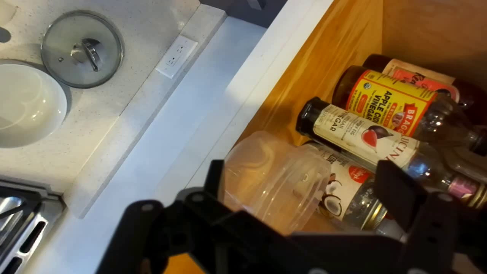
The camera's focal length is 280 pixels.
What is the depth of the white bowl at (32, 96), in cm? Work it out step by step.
Actual size ≈ 15.7 cm
Edge pixels: (33, 67), (33, 142)
Apparent size = 142 - 67 = 75 px
Distance from the camera = focal length × actual size / apparent size = 280 × 15.7 / 75 = 58.6 cm
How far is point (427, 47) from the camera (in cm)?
41.3
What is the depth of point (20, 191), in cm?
65.0
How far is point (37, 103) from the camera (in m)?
0.580
